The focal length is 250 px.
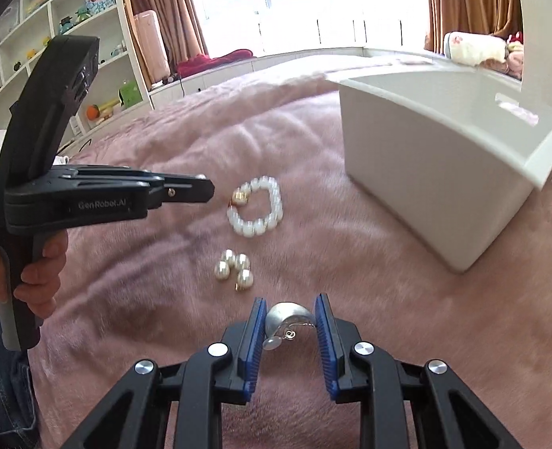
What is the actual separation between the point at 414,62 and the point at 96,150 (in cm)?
117.3

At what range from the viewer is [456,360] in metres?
0.10

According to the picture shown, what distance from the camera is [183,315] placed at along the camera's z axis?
16.4cm

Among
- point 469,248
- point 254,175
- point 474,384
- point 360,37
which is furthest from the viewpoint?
point 360,37

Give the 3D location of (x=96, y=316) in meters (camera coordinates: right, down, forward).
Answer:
(-0.170, 0.081, 0.171)

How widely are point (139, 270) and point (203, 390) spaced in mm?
179

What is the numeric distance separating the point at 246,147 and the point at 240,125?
9.4 cm

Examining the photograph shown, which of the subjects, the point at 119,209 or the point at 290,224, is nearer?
the point at 119,209

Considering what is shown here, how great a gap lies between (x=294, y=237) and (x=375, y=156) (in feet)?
0.30

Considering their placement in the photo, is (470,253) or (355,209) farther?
(355,209)

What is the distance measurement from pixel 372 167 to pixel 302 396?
17.7 cm

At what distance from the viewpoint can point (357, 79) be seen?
179 mm

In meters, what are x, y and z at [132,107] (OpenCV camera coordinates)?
(-0.707, -0.581, 0.949)

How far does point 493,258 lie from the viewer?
0.424 ft

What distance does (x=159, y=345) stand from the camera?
0.15 m

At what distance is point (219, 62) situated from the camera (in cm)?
135.5

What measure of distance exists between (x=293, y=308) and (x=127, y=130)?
1026 millimetres

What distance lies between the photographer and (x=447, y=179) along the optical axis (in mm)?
118

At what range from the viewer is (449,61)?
104.9 cm

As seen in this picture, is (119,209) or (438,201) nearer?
(119,209)

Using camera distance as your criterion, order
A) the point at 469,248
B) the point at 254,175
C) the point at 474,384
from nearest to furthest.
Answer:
the point at 474,384, the point at 469,248, the point at 254,175

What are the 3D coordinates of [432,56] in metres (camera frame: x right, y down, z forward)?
(1.059, -1.216, 1.149)

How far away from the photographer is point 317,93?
418mm
